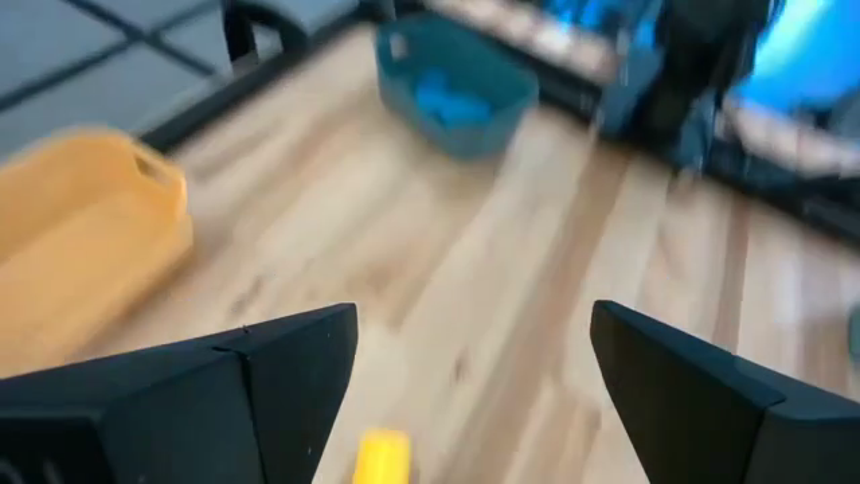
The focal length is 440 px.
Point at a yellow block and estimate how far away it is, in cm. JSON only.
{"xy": [383, 459], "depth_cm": 23.9}
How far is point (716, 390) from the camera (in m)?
0.065
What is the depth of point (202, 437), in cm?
4.9
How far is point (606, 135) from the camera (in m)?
0.471
